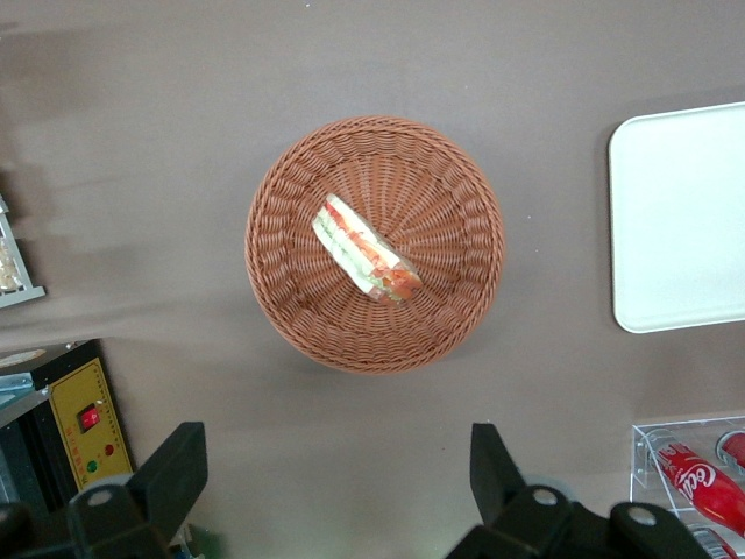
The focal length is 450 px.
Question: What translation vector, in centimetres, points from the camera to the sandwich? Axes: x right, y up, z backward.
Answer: (-1.0, 3.7, -46.4)

